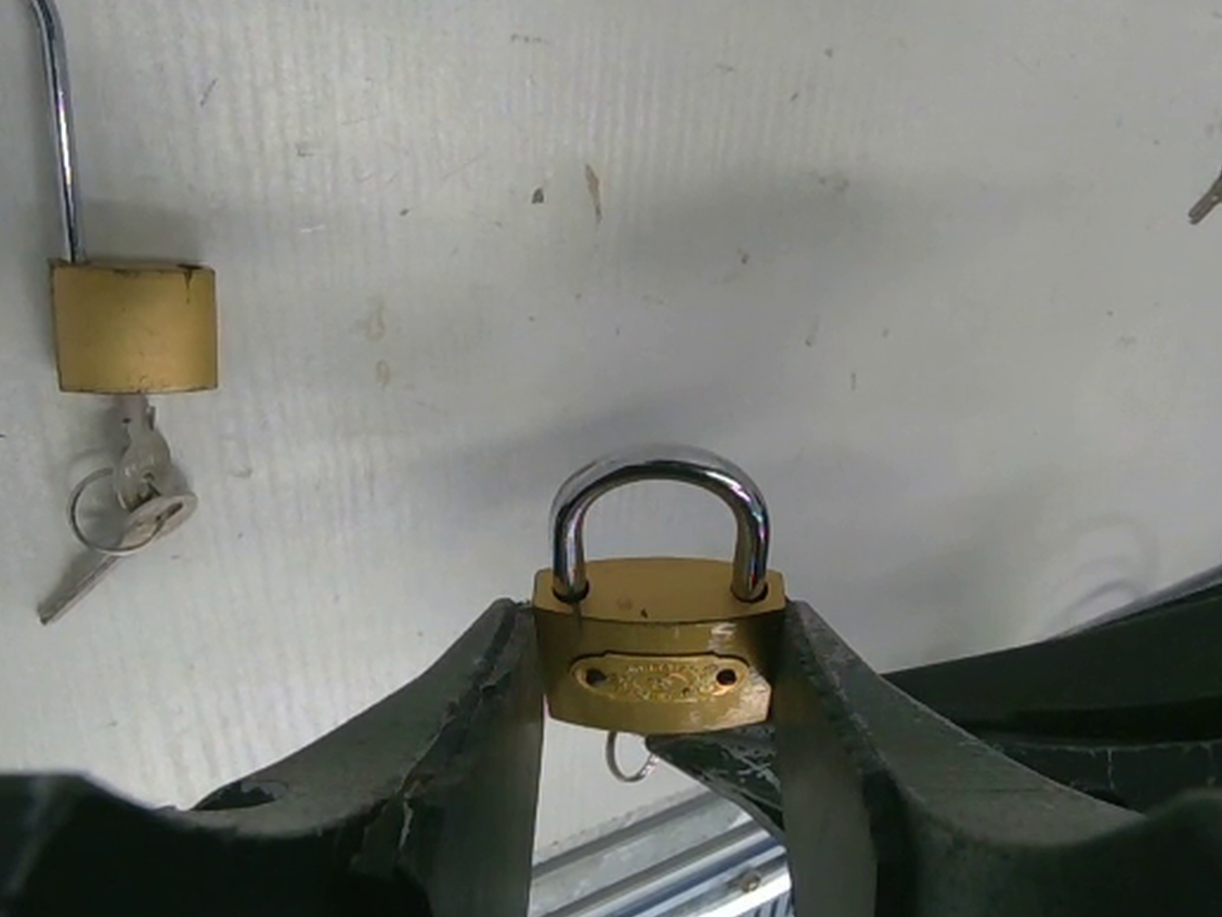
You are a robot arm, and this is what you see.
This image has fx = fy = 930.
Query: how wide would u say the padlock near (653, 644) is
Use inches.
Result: About 1.4 in.
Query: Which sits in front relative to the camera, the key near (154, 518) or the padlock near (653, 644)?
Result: The padlock.
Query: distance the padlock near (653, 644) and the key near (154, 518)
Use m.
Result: About 0.139 m.
